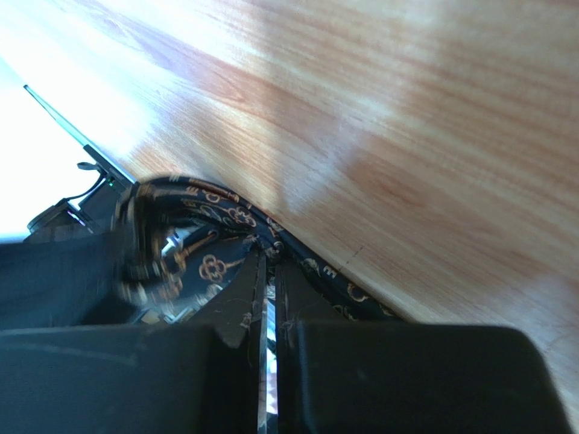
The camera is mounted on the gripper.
Give the 3D distance separating point x=389, y=210 and point x=69, y=235. Use inches. Leave out the unit. 4.8
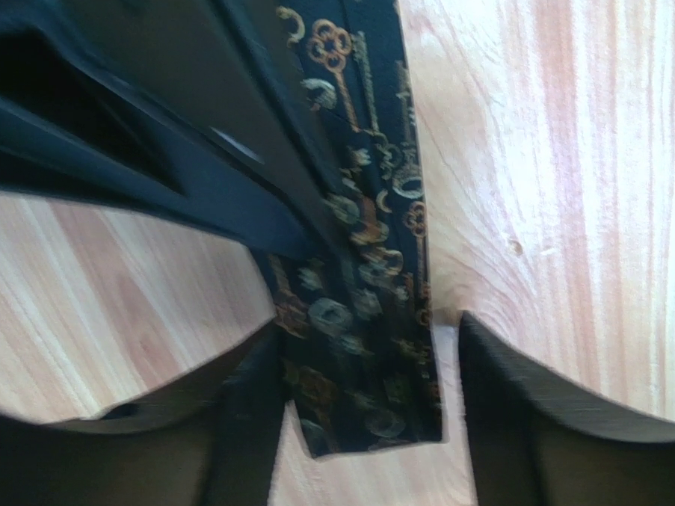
Give the 3D distance separating point x=650, y=115 and point x=123, y=60. Use inches. Leave out the unit. 5.1
